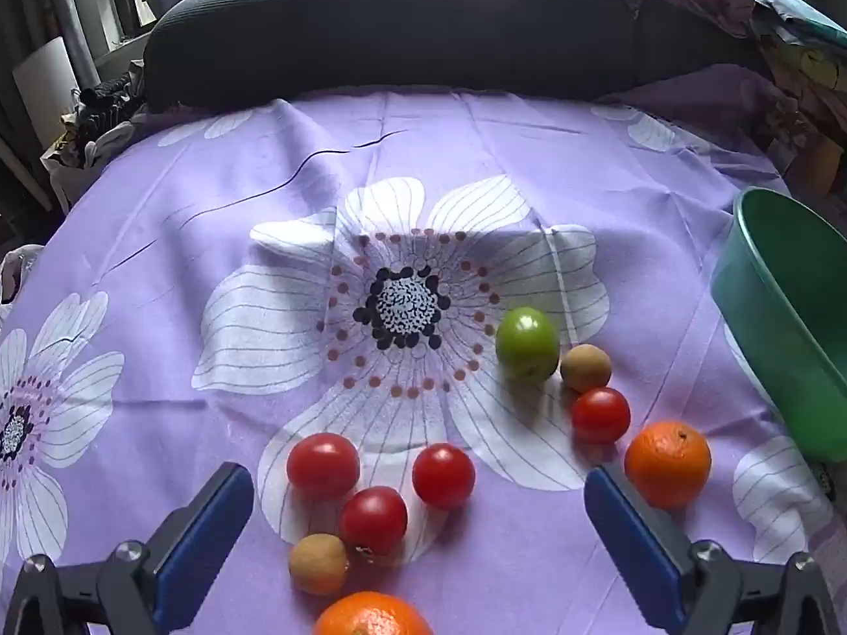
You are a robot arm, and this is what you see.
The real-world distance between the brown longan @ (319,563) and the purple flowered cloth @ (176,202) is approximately 31.8 centimetres.
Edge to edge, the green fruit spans 3.1 centimetres.
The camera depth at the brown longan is 13.1 centimetres.
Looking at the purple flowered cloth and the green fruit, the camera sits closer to the green fruit.
